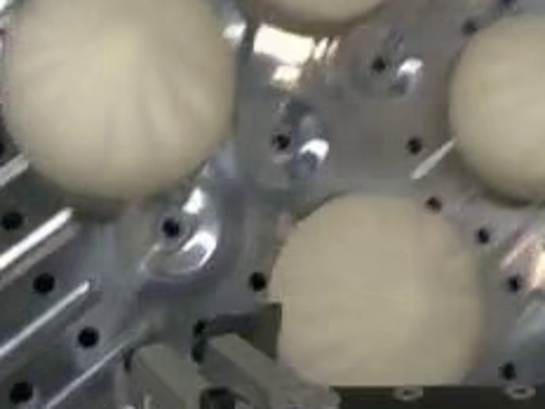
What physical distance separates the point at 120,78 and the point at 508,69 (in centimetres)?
14.1

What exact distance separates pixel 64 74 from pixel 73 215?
0.06 metres

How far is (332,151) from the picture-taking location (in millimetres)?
296

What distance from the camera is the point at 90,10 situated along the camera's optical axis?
0.763 feet

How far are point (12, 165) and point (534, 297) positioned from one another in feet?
0.65

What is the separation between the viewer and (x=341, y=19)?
0.915ft

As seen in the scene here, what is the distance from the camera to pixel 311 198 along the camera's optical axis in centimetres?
29.3

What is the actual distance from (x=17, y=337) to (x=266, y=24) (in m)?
0.14

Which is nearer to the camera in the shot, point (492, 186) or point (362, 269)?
point (362, 269)

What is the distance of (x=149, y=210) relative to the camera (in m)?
0.28

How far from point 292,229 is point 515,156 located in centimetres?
8.9

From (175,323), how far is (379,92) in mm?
114

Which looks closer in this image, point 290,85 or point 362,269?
point 362,269

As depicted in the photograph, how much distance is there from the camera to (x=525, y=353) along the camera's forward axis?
0.30m

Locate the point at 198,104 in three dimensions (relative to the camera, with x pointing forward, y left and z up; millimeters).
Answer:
(237, 21, 30)

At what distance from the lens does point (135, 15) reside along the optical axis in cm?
23.2

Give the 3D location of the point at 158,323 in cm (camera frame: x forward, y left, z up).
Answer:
(27.9, 3.7, -4.0)

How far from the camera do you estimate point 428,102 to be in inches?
11.97

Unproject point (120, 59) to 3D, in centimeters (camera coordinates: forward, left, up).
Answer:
(23.0, 4.2, 4.2)

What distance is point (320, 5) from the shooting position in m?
0.27
